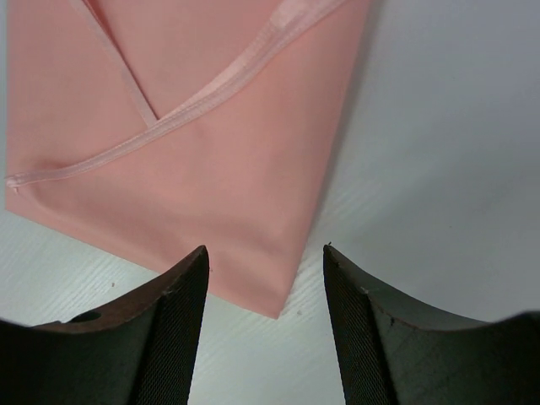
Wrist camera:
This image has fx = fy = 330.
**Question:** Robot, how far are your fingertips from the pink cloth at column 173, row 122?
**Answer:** 0.115 m.

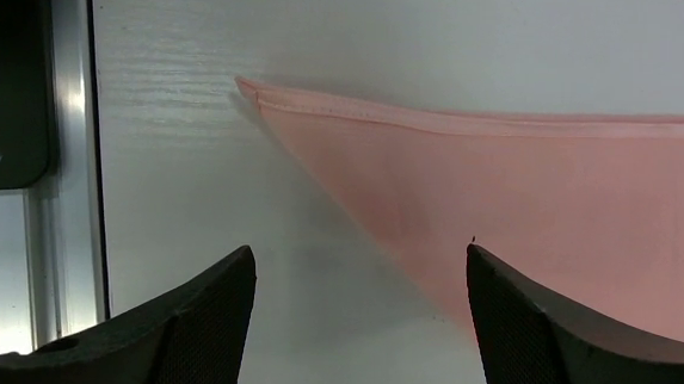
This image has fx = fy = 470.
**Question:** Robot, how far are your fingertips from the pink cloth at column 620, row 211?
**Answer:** 0.166 m.

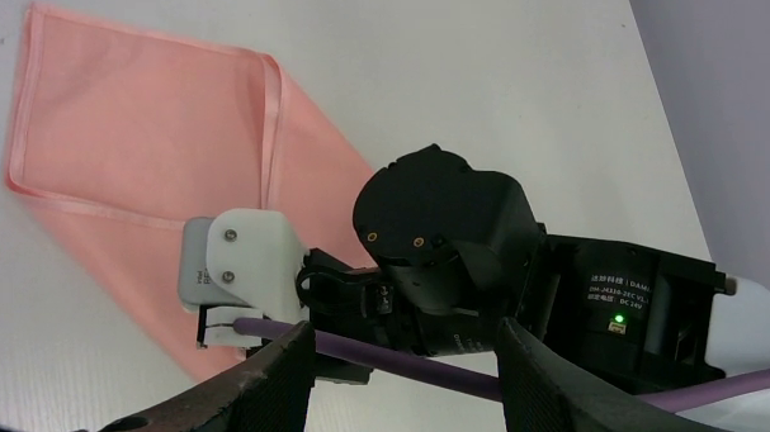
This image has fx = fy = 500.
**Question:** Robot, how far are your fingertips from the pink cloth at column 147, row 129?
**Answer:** 0.350 m.

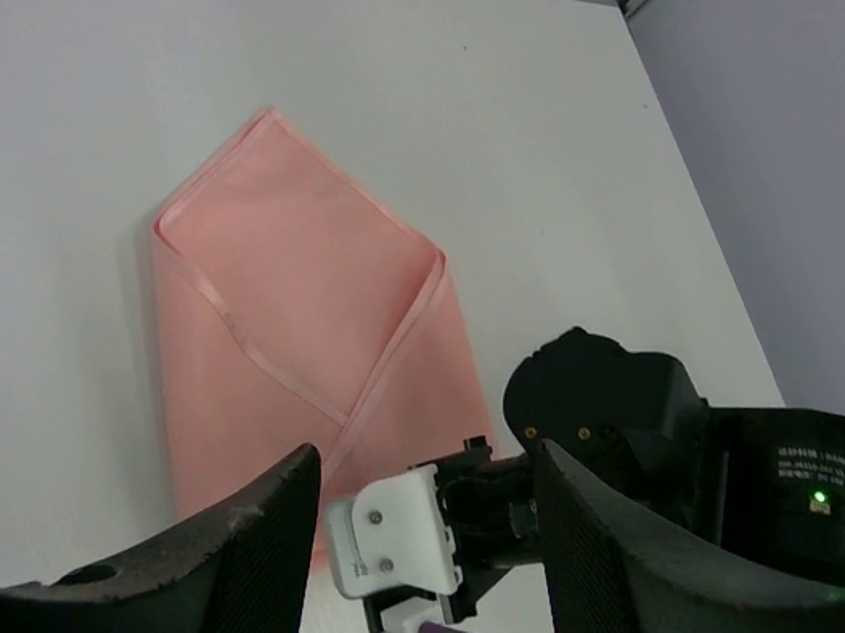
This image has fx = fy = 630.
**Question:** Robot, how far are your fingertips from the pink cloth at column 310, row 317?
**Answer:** 0.318 m.

